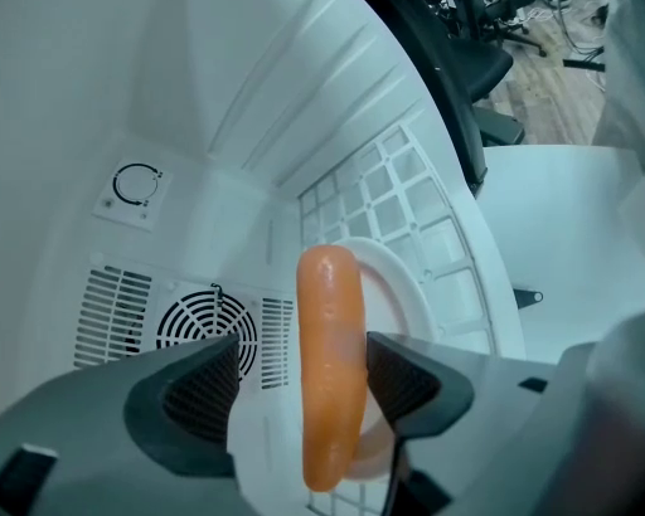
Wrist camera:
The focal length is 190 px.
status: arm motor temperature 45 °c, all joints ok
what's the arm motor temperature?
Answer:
45 °c
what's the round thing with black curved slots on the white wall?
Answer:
a fan or vent grille
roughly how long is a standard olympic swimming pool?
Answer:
an olympic swimming pool is 50 metres long.
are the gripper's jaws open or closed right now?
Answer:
the gripper is open, with its jaws spread apart.
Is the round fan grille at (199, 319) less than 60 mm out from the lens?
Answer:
No
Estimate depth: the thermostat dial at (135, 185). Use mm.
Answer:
112 mm
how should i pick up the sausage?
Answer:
gently, around its middle, without squeezing hard
